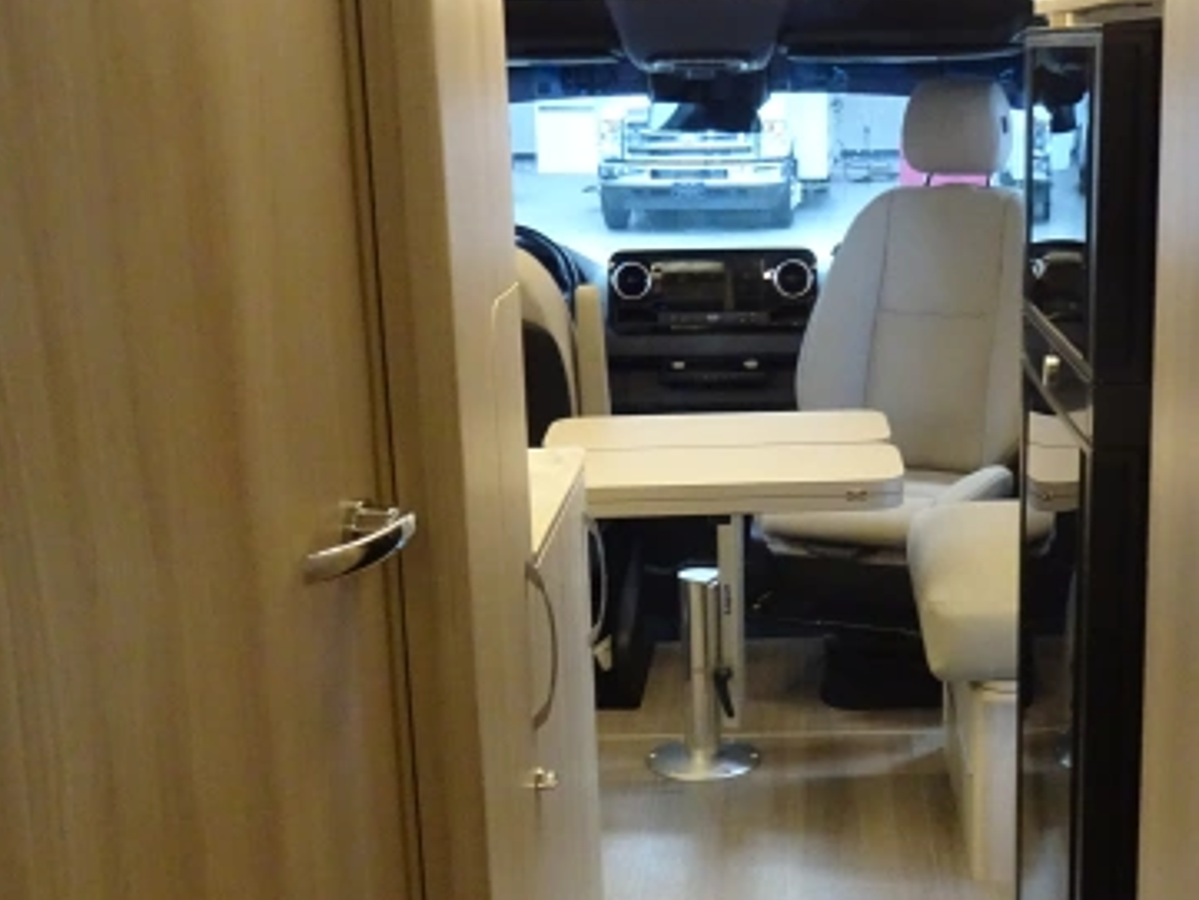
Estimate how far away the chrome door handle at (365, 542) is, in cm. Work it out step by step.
Opposite edges: (300, 569), (415, 517)
True span ~ 10.0 cm
Span in the image = sqrt((415 - 300)**2 + (569 - 517)**2) = 126 px
Focal length ~ 1840 px
Depth = focal length * true span / span in the image = 1840 * 10.0 / 126 = 146.0 cm
